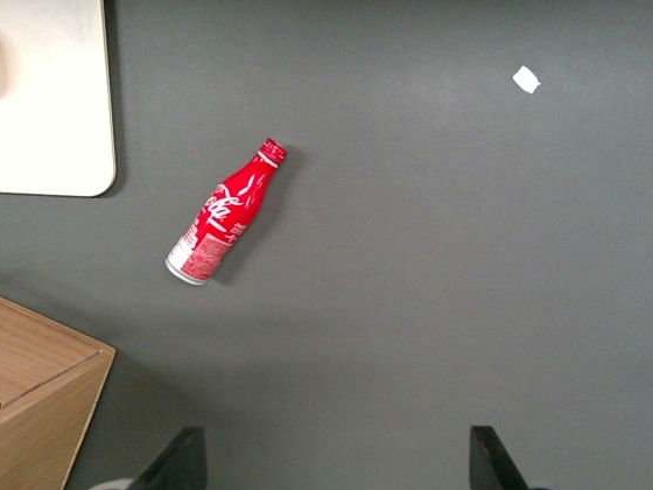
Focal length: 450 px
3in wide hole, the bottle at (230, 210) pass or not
Yes
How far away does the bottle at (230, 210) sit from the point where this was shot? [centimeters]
49.9cm
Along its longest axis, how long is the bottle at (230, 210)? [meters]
0.190m
